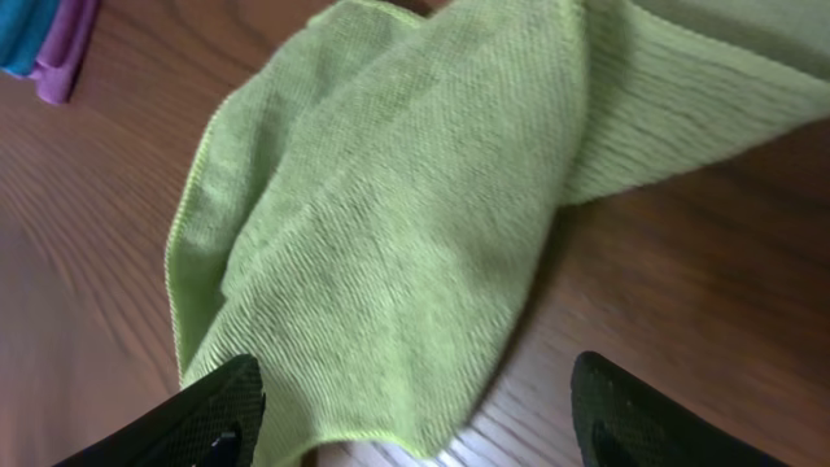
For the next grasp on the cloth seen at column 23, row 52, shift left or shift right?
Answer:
left
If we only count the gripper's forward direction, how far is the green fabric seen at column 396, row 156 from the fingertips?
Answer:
approximately 5.3 cm
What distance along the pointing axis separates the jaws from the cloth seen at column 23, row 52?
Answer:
approximately 27.4 cm
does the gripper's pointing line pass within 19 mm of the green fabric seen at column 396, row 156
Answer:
nope
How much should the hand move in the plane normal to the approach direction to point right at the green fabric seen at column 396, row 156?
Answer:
0.5 cm to the left, then 3.9 cm up
